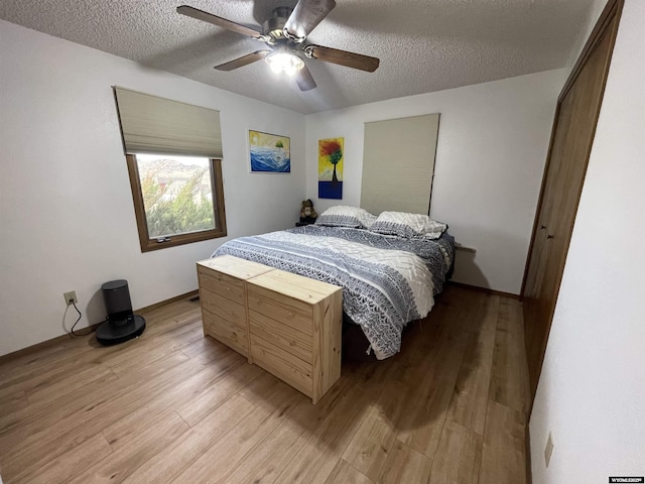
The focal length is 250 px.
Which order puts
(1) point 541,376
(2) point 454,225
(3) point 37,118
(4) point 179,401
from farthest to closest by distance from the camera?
(2) point 454,225 > (3) point 37,118 > (4) point 179,401 > (1) point 541,376

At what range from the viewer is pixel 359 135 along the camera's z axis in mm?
3559

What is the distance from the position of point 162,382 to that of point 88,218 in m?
1.54

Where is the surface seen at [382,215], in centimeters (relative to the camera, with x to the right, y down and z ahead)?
(75, -33, 316)

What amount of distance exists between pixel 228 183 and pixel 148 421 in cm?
244

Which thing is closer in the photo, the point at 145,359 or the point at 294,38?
the point at 294,38

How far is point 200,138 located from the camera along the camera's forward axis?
277 centimetres

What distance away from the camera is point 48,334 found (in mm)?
2061

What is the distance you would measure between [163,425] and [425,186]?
3278 mm

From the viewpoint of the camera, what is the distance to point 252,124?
3281mm

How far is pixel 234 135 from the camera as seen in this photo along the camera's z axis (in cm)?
311

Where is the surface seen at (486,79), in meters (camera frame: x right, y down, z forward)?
(1.67, -1.66, 2.58)

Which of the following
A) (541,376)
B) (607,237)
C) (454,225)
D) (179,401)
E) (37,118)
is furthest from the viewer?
(454,225)

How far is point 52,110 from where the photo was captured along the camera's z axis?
1.91 metres

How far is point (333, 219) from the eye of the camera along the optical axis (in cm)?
334

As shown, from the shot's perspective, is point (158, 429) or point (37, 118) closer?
point (158, 429)

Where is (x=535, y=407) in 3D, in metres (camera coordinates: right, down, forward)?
(1.10, 0.86, 1.31)

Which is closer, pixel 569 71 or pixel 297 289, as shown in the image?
pixel 297 289

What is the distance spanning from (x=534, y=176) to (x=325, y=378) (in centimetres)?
280

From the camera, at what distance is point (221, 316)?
2008 millimetres

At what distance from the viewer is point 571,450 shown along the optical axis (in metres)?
0.76

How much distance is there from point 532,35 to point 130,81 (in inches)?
127

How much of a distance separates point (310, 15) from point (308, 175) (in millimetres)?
2881
